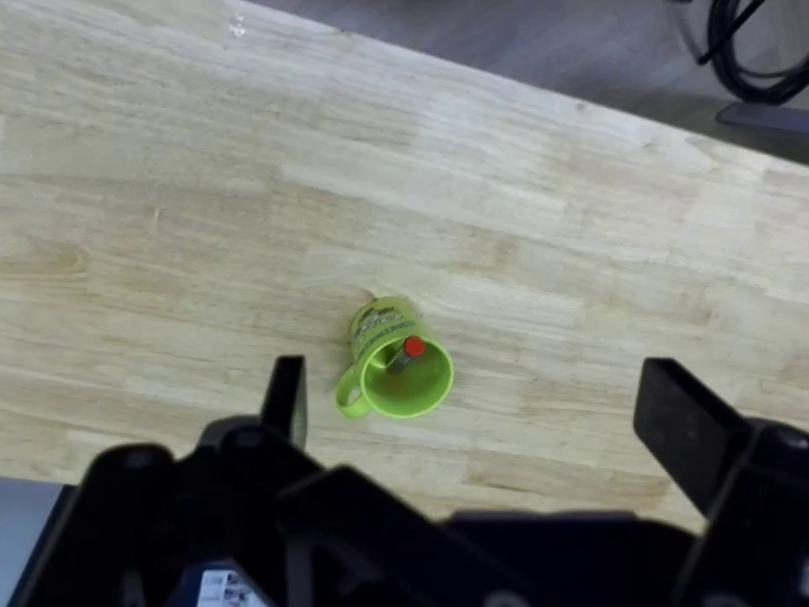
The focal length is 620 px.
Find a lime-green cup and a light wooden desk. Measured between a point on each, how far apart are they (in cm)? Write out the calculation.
Lime-green cup: at (417, 386), depth ≈ 59.4 cm
Light wooden desk: at (154, 279), depth ≈ 58.9 cm
Offset in the image plane ≈ 27.1 cm
Depth offset = 59.4 − 58.9 = 0.5 cm
Total distance = √(offset in the image plane² + depth offset²) = √(27.1² + 0.5²) = 27.1 cm
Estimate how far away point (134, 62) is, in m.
0.51
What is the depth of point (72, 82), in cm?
51.4
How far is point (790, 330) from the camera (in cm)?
70.3
